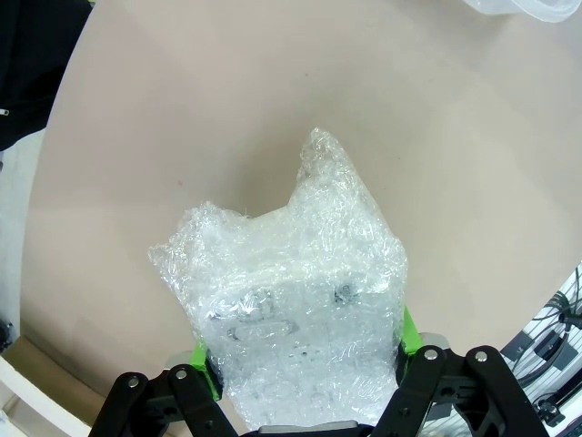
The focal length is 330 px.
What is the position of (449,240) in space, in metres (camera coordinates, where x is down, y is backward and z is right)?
(0.018, -0.290, 0.153)

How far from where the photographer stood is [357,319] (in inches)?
4.15

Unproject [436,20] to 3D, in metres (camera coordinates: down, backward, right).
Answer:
(-0.168, -0.218, 0.122)

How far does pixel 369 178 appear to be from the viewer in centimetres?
27.7

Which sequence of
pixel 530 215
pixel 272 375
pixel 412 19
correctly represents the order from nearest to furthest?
pixel 272 375
pixel 412 19
pixel 530 215

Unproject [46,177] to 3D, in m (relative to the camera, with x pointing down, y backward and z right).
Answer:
(-0.052, -0.309, -0.285)

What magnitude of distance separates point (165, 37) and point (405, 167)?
0.240 meters

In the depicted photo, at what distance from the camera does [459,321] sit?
0.325 m

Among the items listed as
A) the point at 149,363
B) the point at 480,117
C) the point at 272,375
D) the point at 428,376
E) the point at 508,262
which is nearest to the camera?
the point at 428,376

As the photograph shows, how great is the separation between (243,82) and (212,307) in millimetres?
212

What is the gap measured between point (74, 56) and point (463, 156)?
391 mm

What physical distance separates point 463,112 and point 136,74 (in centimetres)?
29.4

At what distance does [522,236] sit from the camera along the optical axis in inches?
11.01

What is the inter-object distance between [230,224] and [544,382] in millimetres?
838

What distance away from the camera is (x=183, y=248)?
113 mm

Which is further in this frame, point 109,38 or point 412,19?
point 109,38

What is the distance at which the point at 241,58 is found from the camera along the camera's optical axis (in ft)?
0.817

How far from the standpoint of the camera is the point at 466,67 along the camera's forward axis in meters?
0.230

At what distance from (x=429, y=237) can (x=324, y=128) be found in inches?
5.53

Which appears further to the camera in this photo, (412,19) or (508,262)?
(508,262)

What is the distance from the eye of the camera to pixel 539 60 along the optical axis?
0.701 ft

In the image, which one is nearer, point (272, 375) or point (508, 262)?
point (272, 375)

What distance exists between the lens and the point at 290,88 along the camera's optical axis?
0.255 metres
